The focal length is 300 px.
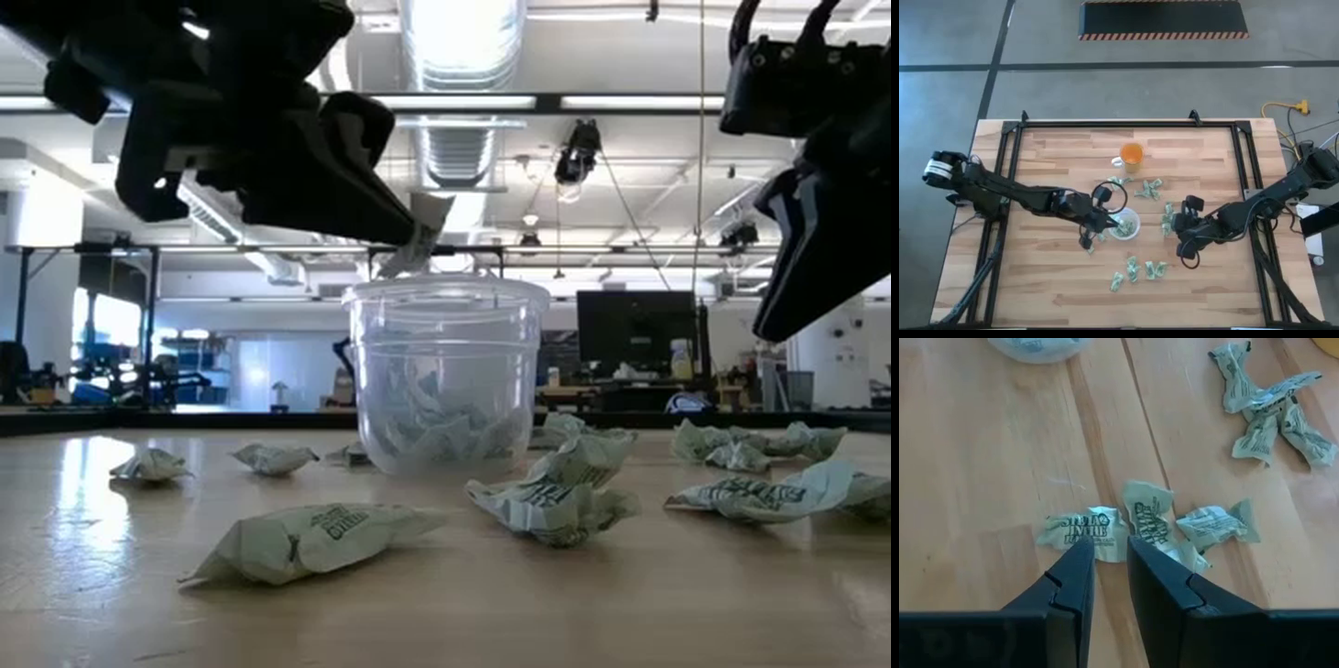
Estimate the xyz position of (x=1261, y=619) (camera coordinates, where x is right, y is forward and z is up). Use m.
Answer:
(0.019, 0.043, -0.016)

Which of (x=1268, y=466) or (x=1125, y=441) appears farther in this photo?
(x=1268, y=466)

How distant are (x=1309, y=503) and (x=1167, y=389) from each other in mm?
126

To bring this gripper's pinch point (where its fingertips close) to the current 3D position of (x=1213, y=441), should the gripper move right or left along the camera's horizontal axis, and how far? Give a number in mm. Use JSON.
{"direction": "right", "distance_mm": 64}

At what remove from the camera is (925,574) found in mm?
147

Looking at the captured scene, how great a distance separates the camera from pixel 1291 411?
21.6 cm

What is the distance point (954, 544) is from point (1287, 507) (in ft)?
0.695

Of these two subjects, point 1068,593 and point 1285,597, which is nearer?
point 1068,593

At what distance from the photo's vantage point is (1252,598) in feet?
0.628

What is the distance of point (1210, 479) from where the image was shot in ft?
0.665

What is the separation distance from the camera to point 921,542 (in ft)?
0.490

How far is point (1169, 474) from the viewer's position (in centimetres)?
19.6

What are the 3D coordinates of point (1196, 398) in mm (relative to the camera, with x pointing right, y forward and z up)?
(53, 215, 73)

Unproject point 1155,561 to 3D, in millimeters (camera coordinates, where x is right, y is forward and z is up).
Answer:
(10, 87, -17)

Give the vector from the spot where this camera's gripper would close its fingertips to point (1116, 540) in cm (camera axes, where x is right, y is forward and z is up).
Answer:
(-0.1, 6.3, -0.3)

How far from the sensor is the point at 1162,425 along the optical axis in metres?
0.203

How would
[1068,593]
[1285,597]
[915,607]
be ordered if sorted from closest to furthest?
1. [1068,593]
2. [915,607]
3. [1285,597]

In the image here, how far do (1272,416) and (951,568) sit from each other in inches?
8.71

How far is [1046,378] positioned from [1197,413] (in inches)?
4.13

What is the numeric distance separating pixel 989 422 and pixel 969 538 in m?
0.070

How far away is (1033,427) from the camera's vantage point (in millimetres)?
180

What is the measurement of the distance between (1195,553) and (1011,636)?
0.150m

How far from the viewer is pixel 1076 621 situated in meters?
0.055

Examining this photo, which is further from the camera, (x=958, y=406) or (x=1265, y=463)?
(x=1265, y=463)

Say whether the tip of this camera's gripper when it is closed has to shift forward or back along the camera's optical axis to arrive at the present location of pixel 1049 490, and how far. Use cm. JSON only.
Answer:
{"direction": "forward", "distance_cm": 6.4}

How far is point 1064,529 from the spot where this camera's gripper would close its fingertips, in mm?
59

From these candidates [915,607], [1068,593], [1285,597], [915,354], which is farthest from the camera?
[1285,597]
